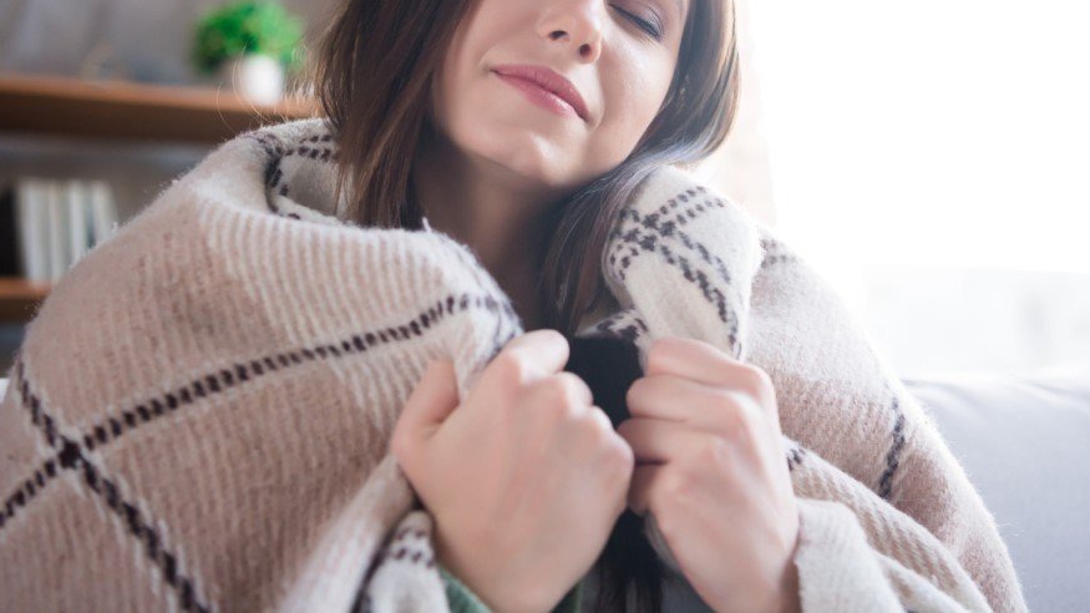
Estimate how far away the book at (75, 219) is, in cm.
248.2
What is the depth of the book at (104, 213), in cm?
252.3
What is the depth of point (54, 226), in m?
2.463
